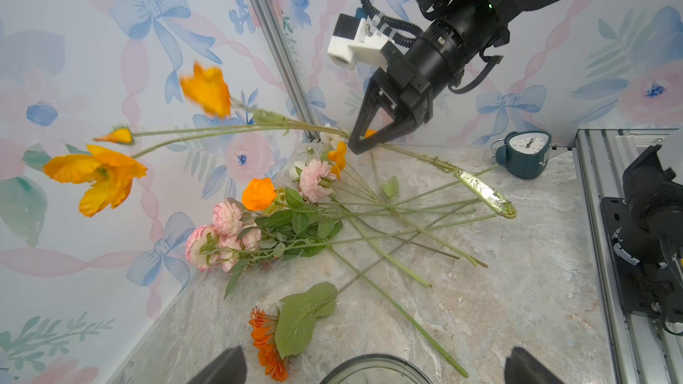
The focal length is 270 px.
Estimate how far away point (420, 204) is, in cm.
56.3
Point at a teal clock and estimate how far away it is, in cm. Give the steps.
Location: (524, 150)
Endpoints: (523, 132), (523, 178)
Apparent size = 178 - 132 = 46 px
Real size ~ 9.2 cm
Depth = focal length * real size / apparent size = 270 * 9.2 / 46 = 54.0 cm
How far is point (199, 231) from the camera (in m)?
0.533
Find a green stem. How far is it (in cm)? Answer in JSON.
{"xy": [452, 361], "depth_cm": 36.3}
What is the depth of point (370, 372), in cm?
19.0
